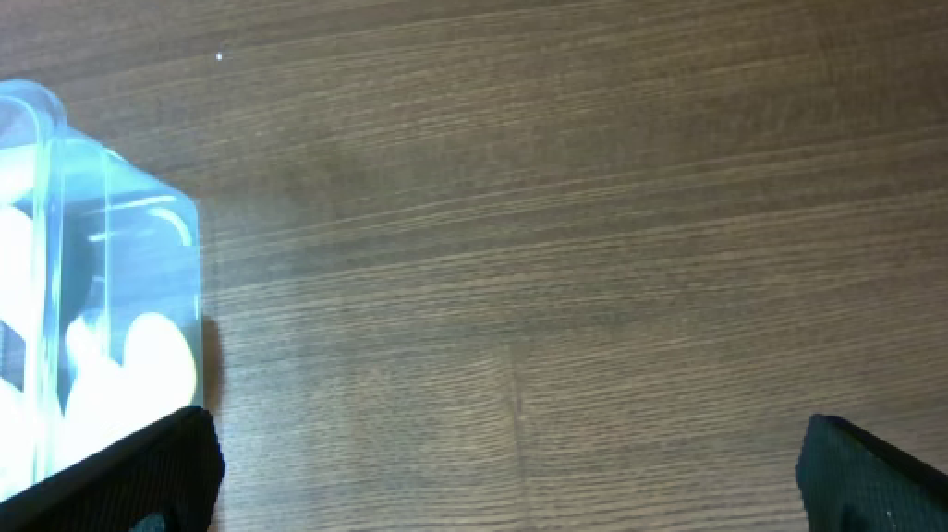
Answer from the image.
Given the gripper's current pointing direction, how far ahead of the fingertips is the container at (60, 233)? 11.1cm
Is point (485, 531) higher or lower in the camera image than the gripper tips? lower
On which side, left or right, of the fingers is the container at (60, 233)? left
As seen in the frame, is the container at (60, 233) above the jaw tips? yes
